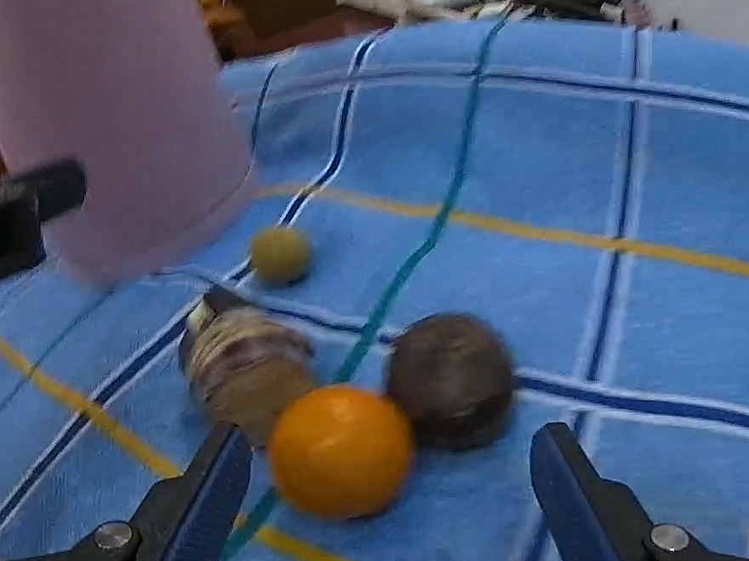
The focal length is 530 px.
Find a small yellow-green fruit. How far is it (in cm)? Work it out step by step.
Location: (279, 253)
Edge pixels: (280, 224), (280, 287)
Span in the image = 287 − 224 = 63 px
Real span ≈ 2.7 cm
Depth = focal length × real span / span in the image = 530 × 2.7 / 63 = 22.7 cm
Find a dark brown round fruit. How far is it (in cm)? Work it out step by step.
Location: (450, 380)
Edge pixels: (415, 322), (492, 441)
Span in the image = √((492 − 415)² + (441 − 322)²) = 142 px
Real span ≈ 4.2 cm
Depth = focal length × real span / span in the image = 530 × 4.2 / 142 = 15.7 cm
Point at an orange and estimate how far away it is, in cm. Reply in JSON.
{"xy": [339, 449], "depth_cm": 12.7}
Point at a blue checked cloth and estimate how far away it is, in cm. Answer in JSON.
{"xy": [679, 322], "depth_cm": 16.9}
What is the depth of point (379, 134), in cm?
27.4
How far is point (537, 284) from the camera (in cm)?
19.6
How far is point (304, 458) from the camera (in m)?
0.127
